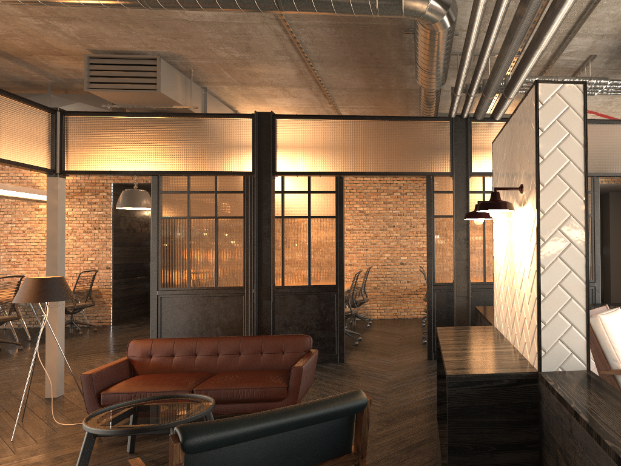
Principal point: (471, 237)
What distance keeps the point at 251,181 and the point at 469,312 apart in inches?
122

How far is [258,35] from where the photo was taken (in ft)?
13.3

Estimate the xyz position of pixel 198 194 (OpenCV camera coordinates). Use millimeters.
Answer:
(-3233, -517, 5983)

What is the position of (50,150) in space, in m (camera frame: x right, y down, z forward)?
(-3.98, -0.82, 4.77)

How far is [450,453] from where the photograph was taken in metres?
2.17

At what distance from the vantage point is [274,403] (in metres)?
3.87

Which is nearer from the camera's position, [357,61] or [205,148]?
[357,61]

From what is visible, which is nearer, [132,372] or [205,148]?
[132,372]

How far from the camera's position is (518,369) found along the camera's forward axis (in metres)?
2.26

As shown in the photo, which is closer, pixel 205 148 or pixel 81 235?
pixel 205 148

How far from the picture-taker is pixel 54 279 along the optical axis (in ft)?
13.0

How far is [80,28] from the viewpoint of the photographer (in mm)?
3892

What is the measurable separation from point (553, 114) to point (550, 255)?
628 millimetres

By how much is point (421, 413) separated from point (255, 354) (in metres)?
1.51

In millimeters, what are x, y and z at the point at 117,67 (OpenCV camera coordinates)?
(-3038, -1468, 4333)

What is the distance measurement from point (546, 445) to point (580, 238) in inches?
34.9

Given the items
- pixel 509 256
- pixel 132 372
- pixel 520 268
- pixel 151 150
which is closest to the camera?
pixel 520 268

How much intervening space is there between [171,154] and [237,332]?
86.8 inches

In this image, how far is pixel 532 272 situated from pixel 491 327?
1238 mm

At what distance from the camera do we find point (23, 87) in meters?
5.26

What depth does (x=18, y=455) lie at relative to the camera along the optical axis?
11.2 feet

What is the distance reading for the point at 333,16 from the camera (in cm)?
375

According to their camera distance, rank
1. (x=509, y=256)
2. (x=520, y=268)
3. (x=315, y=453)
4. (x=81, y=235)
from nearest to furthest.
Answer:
(x=315, y=453) < (x=520, y=268) < (x=509, y=256) < (x=81, y=235)
